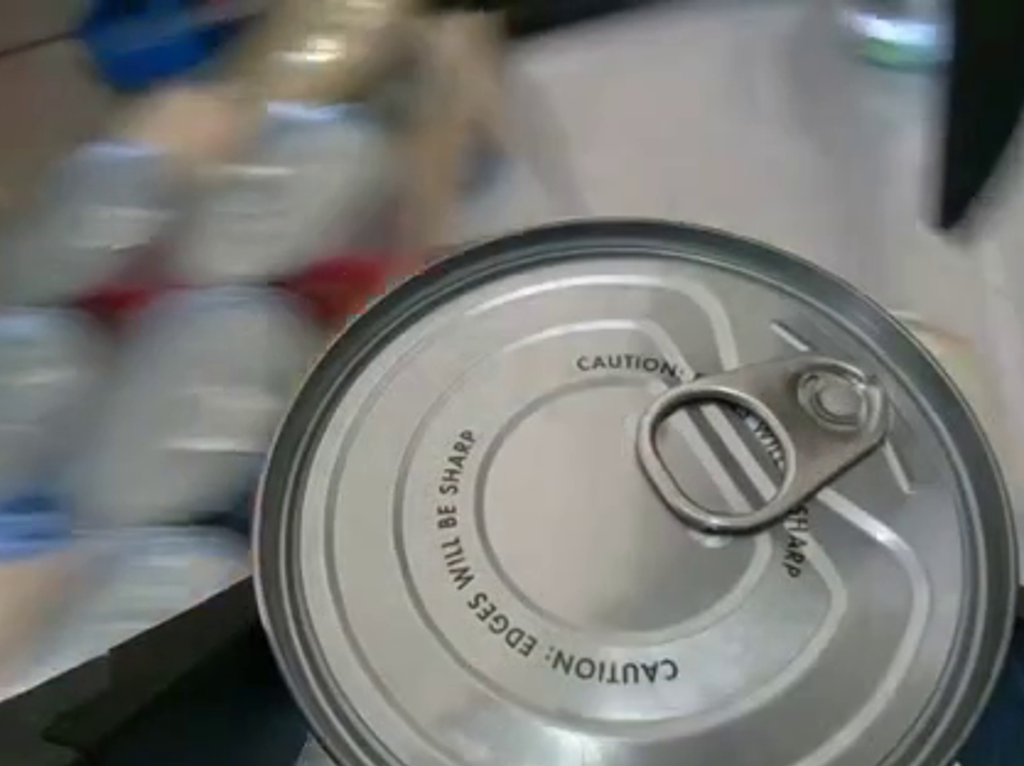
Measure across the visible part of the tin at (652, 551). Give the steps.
Physical size ≈ 8.0 cm
Endpoints: (256, 551), (1015, 551)
Size in the image = 1015 − 256 = 759 px
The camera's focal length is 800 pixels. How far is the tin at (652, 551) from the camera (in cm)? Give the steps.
Depth = focal length × physical size ÷ size in the image = 800 × 8.0 ÷ 759 = 8.4 cm
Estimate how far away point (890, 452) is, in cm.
8.7
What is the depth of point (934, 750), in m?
0.077
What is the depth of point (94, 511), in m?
0.224
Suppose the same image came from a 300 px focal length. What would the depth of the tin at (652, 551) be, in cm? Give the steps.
Depth = focal length × physical size ÷ size in the image = 300 × 8.0 ÷ 759 = 3.2 cm
